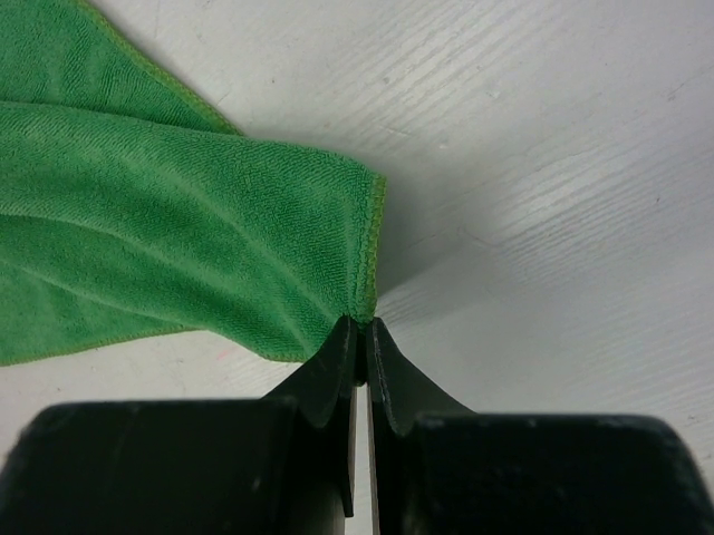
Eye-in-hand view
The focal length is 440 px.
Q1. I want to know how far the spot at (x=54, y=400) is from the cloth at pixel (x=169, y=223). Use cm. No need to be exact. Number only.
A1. 15

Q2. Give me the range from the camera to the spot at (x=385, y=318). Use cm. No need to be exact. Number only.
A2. 19

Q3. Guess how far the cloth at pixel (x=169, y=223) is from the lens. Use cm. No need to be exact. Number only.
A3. 19

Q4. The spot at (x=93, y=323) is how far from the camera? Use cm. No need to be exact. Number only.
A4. 22

